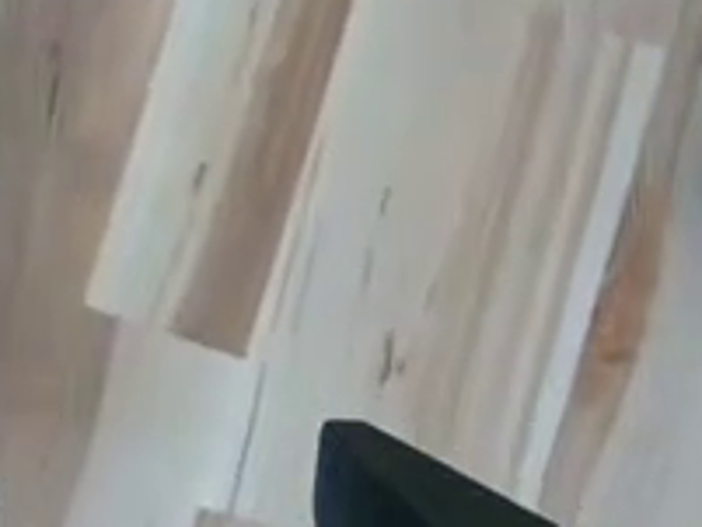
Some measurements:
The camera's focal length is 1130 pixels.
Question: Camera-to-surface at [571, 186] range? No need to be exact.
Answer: 321 mm.

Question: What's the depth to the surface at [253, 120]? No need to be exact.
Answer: 291 mm.

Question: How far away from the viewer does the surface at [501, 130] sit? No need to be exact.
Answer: 315 mm.

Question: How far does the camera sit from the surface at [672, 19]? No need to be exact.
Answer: 333 mm.

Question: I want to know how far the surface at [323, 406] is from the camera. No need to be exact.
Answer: 296 mm.

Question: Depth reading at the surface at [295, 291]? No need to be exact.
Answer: 294 mm.

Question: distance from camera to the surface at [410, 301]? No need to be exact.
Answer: 305 mm.

